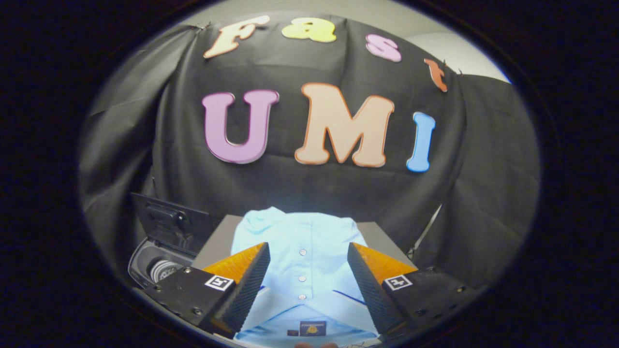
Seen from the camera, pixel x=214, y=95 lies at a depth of 41.8 cm.
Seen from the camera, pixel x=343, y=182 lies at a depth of 57.3 cm.
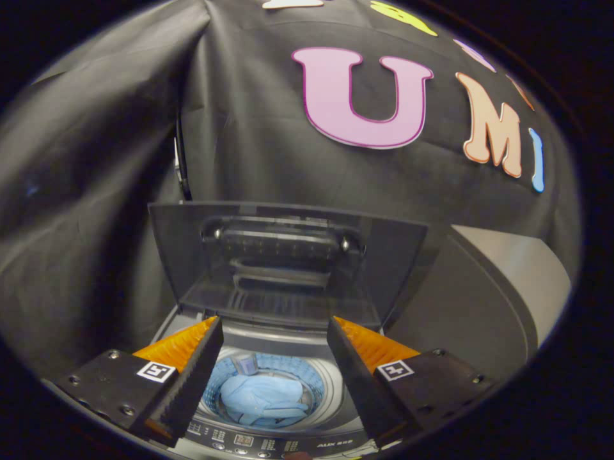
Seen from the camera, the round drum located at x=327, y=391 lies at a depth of 20.9 cm.
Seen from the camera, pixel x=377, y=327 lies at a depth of 29.8 cm.
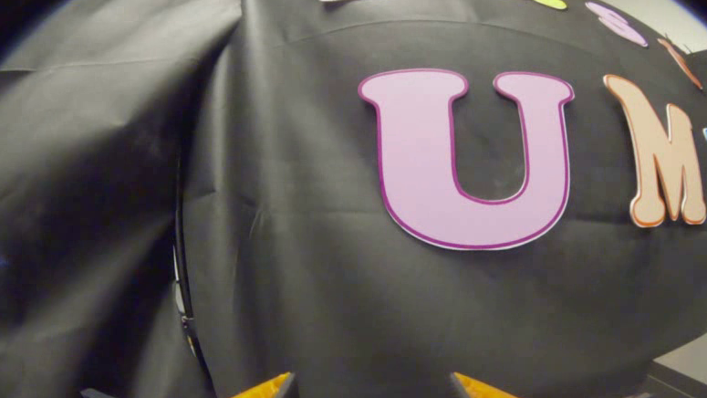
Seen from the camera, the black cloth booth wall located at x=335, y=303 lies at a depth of 37.9 cm.
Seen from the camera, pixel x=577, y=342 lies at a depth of 31.1 cm.
